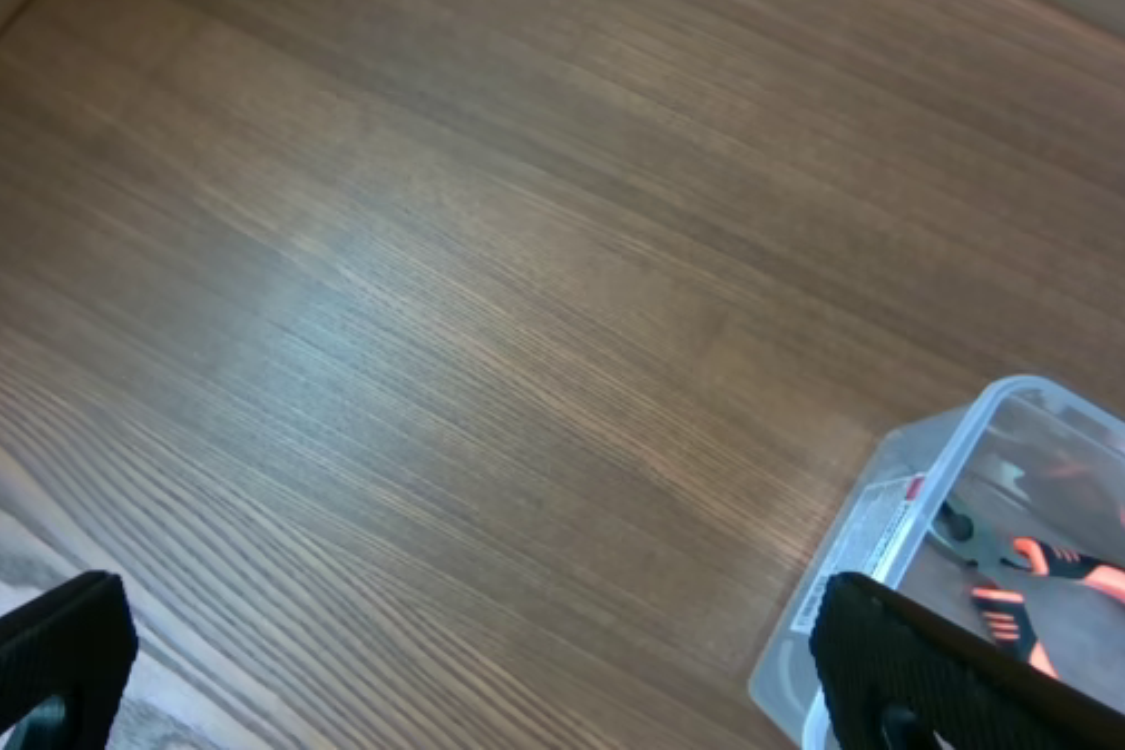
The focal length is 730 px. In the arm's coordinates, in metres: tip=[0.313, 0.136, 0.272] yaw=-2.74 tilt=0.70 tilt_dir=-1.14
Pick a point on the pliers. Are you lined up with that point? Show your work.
Pliers: at (992, 553)
Spot straight below the gripper: (489, 550)
Gap right in the image ≈ 0.255 m
Gap up in the image ≈ -0.001 m
Image right, in the arm's axes = (cos(yaw), sin(yaw)) = (cos(-2.74), sin(-2.74)) = (-0.920, -0.391)
Image up, in the arm's axes = (-sin(yaw), cos(yaw)) = (0.391, -0.920)
Move = gap right × image right + gap up × image up = 0.255 × (-0.920, -0.391) + (-0.001) × (0.391, -0.920) = (-0.235, -0.099) m
Target = tip + move = (0.313, 0.136) + (-0.235, -0.099) = (0.078, 0.037) m
Distance to move = √((-0.235)² + (-0.099)²) = 0.255 m
Lined up (within 0.02 m)? 0.255 ≥ 0.02, so no
